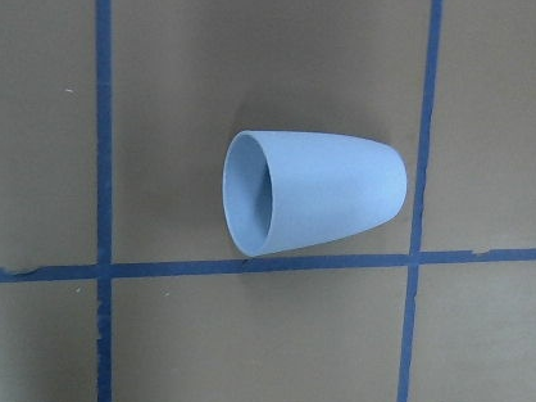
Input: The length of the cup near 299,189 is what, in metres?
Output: 0.12 m.
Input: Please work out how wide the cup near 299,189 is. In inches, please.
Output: 3 in.
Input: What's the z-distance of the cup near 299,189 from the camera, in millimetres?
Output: 355 mm.
